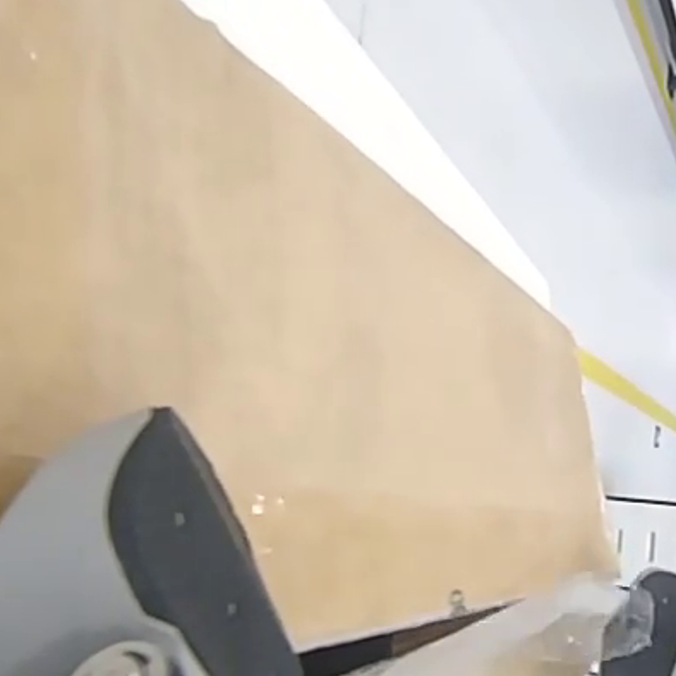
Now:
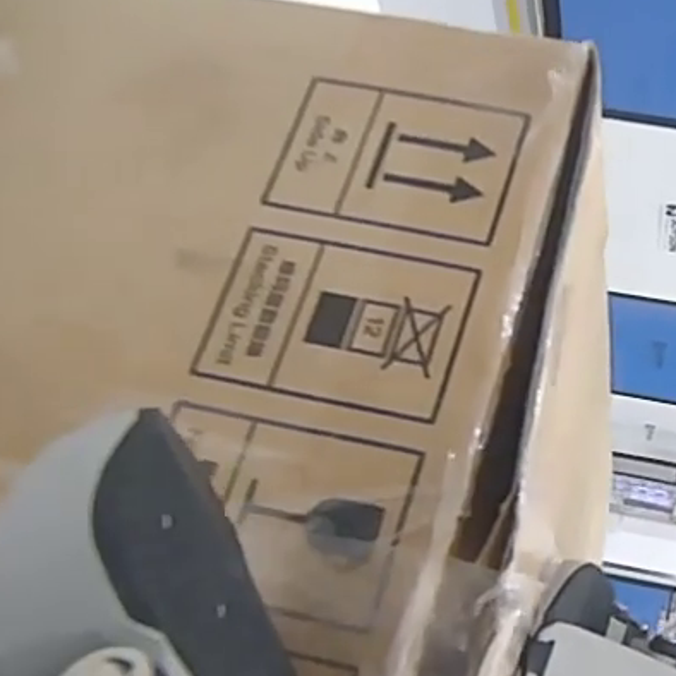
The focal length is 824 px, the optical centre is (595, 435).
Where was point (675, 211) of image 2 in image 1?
out of view
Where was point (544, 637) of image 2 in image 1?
moved
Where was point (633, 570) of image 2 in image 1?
out of view
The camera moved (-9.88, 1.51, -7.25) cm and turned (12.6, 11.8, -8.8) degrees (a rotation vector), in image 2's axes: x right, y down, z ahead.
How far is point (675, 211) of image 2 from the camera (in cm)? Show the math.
Match in image 1: out of view, so can't triangulate
Depth ≈ 371.3 cm
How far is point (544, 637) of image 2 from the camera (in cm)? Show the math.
Match in image 1: it moved, so can't triangulate
Depth ≈ 20.8 cm
